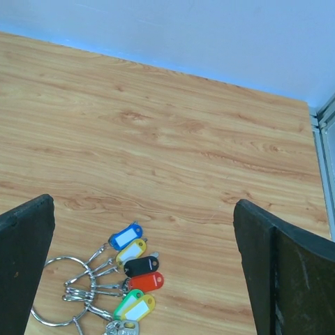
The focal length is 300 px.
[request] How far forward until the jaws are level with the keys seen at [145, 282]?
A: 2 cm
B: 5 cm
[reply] B
